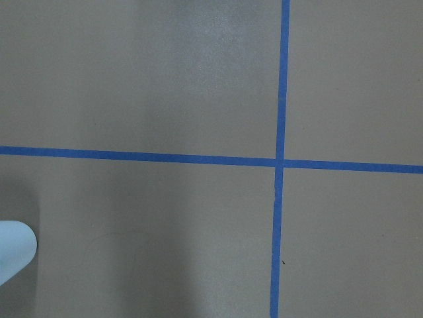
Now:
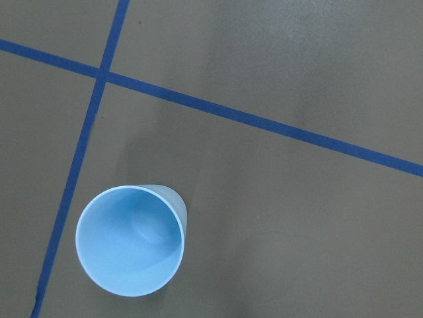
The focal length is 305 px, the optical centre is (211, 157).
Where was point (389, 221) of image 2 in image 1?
[195, 202]
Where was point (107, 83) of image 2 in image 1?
out of view
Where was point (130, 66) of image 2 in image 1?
out of view
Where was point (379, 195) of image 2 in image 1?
[182, 185]
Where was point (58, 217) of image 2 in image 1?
out of view
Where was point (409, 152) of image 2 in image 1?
[195, 148]
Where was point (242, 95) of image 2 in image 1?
[65, 137]
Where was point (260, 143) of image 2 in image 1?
[87, 169]
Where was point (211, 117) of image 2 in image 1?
[46, 159]
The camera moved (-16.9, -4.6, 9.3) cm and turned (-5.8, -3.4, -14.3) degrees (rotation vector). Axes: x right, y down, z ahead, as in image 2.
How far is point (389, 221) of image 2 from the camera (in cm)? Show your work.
Same point in image 1: (195, 202)
Lens distortion: small
Without the rotation = (195, 202) rotated by (5.8, 3.4, 14.3) degrees = (206, 168)
Disparity in x = 206 - 389 = -183 px
Pixels from centre = 206 - 211 = -5 px
Depth = (focal length * move right - pixels from centre * move ahead) / disparity = (305 * (-16.9) - (-5) * 9.3) / (-183) = (-5154.5 - (-46.5)) / (-183) = -5108 / (-183) = 27.9 cm
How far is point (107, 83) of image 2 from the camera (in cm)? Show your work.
Same point in image 1: out of view, so can't triangulate
Depth by eye: about 28.9 cm
